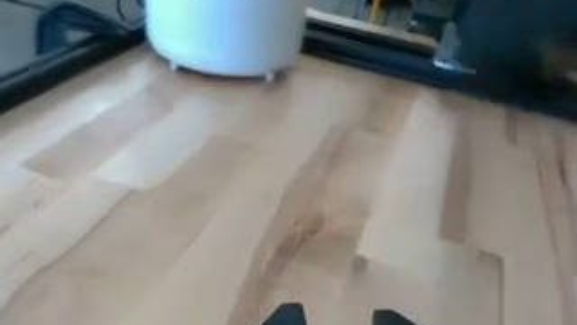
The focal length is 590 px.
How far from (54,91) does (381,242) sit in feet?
0.946

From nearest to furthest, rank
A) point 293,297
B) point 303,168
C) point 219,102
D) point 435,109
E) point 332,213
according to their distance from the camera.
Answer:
point 293,297, point 332,213, point 303,168, point 219,102, point 435,109

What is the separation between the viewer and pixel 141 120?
0.451 metres

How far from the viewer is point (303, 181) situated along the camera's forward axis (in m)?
0.408

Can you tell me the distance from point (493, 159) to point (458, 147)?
1.18 inches

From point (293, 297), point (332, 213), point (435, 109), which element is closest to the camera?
point (293, 297)

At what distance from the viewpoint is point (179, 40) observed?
0.522m

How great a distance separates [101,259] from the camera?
0.308 meters

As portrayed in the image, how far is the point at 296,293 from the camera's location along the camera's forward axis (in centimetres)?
30.6

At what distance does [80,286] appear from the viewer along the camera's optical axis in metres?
0.287

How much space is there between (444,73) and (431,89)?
0.023 meters

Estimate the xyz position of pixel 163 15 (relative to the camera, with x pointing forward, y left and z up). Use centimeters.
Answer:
(52.0, 10.8, 12.5)

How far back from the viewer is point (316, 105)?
523mm

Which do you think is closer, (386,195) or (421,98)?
(386,195)

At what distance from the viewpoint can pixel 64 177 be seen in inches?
14.56

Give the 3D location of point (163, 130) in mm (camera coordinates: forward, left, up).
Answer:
(442, 93, 23)

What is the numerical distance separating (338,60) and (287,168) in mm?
245

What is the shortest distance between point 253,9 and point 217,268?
26.4cm

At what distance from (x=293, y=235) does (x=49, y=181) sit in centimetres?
15.5

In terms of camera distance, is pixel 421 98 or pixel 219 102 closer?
pixel 219 102

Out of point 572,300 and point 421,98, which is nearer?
point 572,300

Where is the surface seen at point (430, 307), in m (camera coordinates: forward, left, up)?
(0.310, -0.077, -0.079)

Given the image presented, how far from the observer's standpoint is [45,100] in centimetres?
45.8
